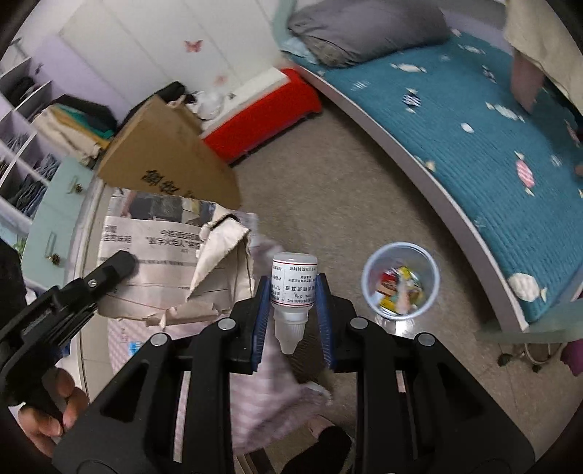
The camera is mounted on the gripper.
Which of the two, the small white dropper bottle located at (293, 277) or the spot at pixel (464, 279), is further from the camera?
The spot at pixel (464, 279)
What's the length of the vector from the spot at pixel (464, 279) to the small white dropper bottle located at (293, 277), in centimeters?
~95.1 centimeters
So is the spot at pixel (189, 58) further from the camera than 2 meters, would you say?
No
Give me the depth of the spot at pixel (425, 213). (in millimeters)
~901 millimeters
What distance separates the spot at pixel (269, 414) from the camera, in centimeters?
~23.5 centimeters
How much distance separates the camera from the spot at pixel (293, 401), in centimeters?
~27.6 centimeters
